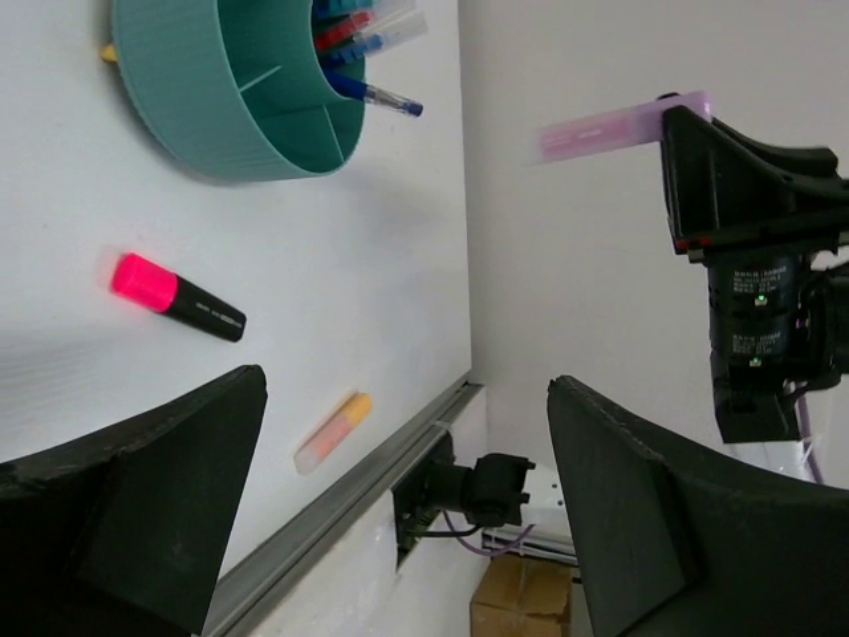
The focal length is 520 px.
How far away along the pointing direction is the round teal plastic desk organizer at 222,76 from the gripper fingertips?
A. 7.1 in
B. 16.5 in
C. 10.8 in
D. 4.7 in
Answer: A
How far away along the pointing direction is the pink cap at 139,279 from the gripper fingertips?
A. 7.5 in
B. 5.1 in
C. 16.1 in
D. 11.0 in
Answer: B
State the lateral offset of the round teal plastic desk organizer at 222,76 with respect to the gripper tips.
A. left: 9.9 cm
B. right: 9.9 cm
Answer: A
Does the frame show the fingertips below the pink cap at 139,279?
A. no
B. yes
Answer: B
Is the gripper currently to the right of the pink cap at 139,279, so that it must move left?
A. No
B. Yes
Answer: B
